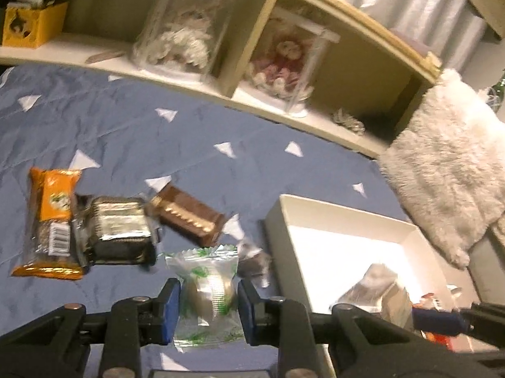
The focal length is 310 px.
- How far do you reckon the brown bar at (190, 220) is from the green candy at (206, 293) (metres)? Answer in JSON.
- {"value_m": 0.211}
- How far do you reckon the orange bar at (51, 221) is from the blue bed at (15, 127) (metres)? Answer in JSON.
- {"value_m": 0.184}
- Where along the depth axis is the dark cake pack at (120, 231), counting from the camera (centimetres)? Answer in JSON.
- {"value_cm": 27.4}
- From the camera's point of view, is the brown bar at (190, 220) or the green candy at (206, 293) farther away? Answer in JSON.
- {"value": "brown bar"}
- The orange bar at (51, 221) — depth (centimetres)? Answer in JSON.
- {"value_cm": 25.0}
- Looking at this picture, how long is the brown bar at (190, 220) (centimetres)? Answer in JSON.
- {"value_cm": 8.8}
